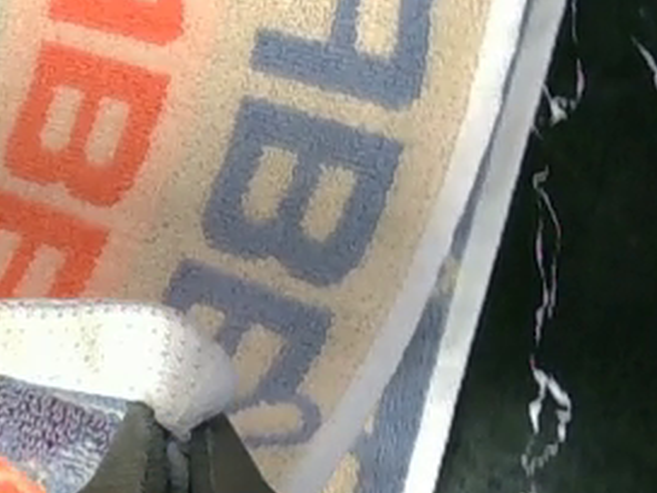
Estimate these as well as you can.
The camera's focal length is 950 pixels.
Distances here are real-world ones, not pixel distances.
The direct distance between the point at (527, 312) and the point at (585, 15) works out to 2.4 in.
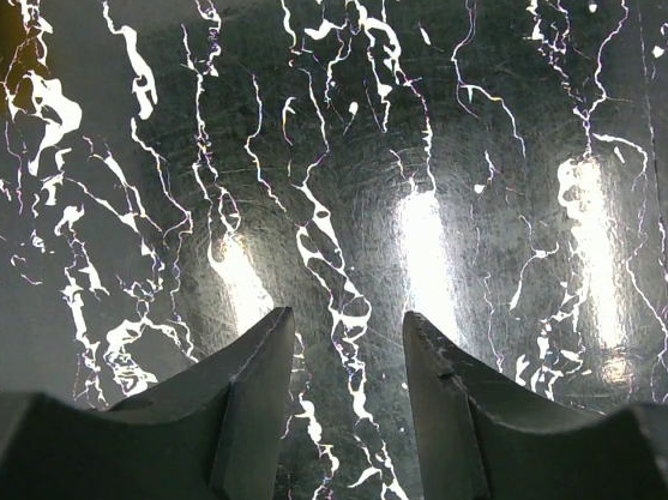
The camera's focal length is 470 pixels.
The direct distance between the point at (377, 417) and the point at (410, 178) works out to 6.1 in.
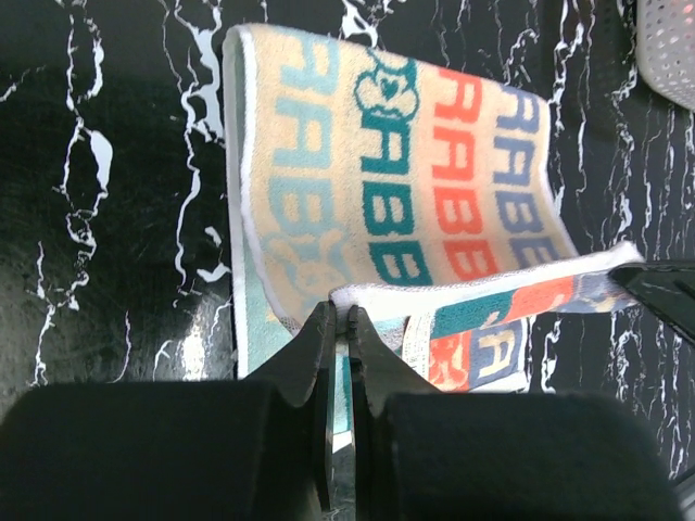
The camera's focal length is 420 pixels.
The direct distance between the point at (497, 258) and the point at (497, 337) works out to 2.9 in.
